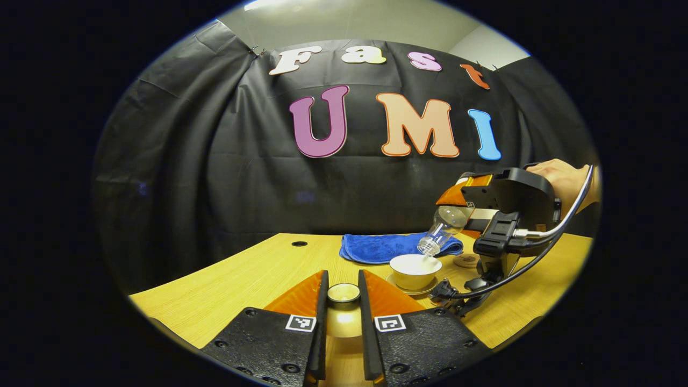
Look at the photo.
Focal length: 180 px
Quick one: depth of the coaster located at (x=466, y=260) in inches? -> 12.1
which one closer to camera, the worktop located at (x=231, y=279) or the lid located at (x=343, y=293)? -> lid
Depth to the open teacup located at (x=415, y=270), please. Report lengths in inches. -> 8.8
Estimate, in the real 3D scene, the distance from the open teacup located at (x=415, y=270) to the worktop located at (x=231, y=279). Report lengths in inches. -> 12.6
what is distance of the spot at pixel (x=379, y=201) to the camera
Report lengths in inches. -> 25.5
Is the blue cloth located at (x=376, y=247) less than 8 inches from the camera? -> no
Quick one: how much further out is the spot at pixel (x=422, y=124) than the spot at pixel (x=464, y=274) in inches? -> 12.8
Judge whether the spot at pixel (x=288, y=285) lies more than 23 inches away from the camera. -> no
